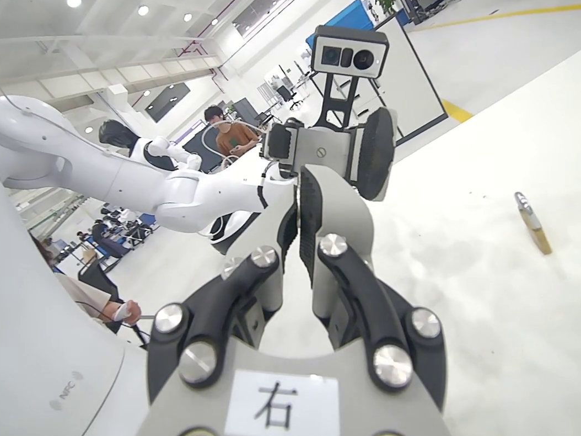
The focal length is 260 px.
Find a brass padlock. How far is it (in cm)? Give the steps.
Location: (533, 229)
Opposite edges: (516, 191), (547, 254)
Span in pixels = √((547 - 516)² + (254 - 191)²) = 70 px
Physical span ≈ 6.9 cm
Distance = focal length · physical span / span in pixels = 260 · 6.9 / 70 = 25.6 cm
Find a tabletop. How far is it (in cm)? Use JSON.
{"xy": [564, 126], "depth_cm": 34.3}
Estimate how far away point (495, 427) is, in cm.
17.7
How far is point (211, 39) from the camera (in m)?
6.056
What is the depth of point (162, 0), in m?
4.573
